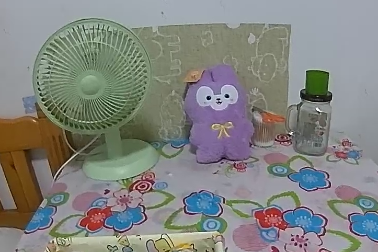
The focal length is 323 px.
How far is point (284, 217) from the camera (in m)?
0.517
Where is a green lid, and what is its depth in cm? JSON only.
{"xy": [317, 82], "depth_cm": 65.0}
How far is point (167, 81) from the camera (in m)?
0.743
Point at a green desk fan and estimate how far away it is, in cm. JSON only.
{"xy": [98, 92], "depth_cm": 50.7}
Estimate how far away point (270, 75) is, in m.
0.768
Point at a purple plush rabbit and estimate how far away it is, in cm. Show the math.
Position in the image: (218, 115)
Endpoints: (188, 118), (246, 110)
Apparent span = √((246 − 188)² + (118 − 110)²) = 59 px
True span ≈ 12.8 cm
Distance from the camera = focal length × true span / apparent span = 323 × 12.8 / 59 = 70.1 cm
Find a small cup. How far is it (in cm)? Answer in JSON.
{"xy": [264, 130], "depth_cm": 74.1}
